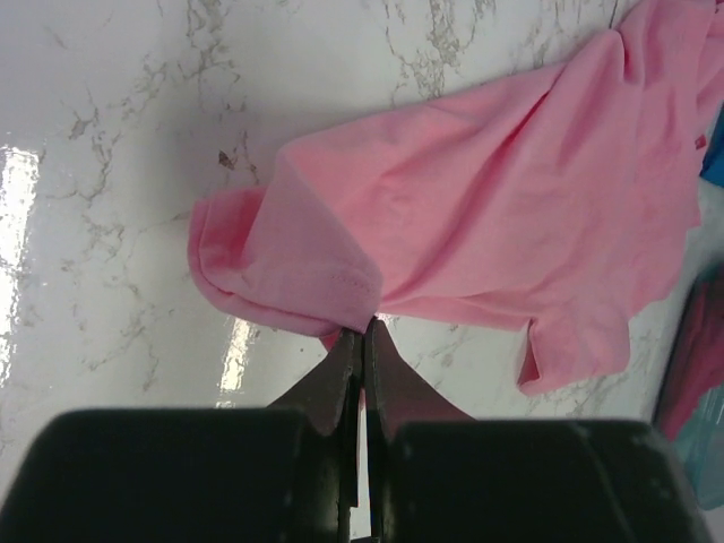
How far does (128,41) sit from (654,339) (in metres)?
0.64

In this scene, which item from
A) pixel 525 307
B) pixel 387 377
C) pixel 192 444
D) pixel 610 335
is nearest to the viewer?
pixel 192 444

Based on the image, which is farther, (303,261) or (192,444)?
(303,261)

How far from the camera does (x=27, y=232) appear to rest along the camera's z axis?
0.710 feet

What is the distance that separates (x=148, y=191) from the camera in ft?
0.78

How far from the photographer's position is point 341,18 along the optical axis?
10.61 inches

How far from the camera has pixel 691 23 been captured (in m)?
0.40

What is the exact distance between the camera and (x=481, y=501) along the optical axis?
31mm

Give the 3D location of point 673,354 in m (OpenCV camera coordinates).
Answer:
(0.417, 0.111, 0.599)

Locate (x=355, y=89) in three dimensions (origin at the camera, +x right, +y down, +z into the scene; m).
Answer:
(-0.008, -0.118, 0.285)

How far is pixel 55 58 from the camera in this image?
0.21 metres

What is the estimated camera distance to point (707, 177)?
0.52m

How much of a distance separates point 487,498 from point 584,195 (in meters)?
0.41

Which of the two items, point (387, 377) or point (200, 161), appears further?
point (200, 161)

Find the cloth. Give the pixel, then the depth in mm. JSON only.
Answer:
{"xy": [487, 214], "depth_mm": 330}

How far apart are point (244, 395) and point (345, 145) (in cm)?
17.6

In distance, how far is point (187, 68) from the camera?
23.5 centimetres

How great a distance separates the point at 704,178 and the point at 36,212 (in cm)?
64.8
